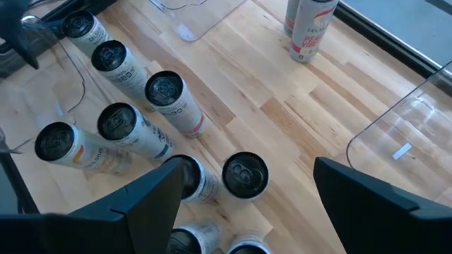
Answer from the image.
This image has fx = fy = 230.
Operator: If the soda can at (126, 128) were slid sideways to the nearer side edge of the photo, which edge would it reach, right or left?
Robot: left
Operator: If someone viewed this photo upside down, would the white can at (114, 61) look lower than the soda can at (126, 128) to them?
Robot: yes
